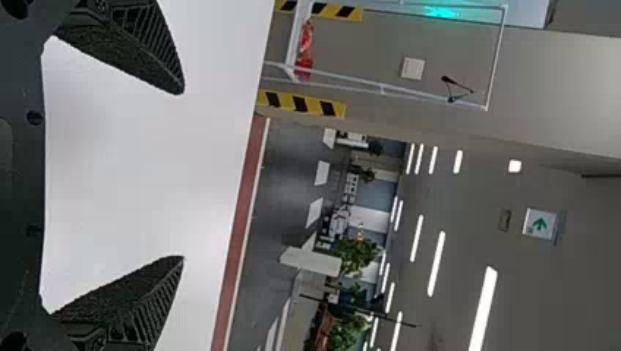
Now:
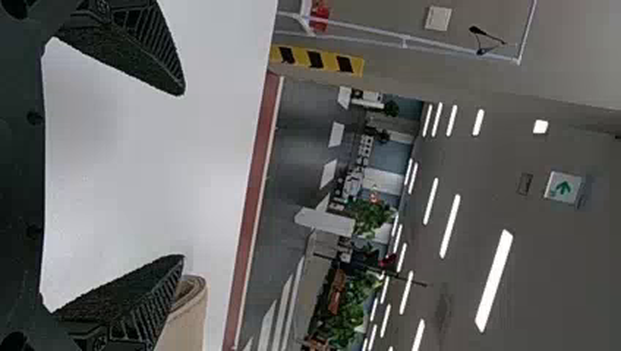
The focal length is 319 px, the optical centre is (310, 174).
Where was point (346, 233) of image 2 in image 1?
[333, 272]
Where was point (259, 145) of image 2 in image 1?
[245, 185]
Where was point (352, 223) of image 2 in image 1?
[339, 262]
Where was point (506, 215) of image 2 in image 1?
[489, 252]
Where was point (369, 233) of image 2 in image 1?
[357, 272]
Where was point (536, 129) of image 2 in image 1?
[511, 168]
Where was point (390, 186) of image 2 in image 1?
[376, 224]
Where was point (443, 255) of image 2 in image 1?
[431, 293]
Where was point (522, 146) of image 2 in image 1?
[499, 185]
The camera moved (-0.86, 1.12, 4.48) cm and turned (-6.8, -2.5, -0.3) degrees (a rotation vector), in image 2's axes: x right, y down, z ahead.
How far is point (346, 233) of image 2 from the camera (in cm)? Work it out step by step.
Match in image 1: (333, 272)
Lens distortion: small
Corrected for the turn = (333, 272) rotated by (6.8, 2.5, 0.3) degrees = (346, 232)
Shift in y = 232 - 233 = -1 px, too small to triangulate
Estimated depth: about 472.8 cm
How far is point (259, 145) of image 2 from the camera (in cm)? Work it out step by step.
Match in image 1: (245, 185)
Lens distortion: small
Corrected for the turn = (245, 185) rotated by (6.8, 2.5, 0.3) degrees = (259, 147)
Shift in y = 147 - 145 = 2 px, too small to triangulate
Estimated depth: about 282.2 cm
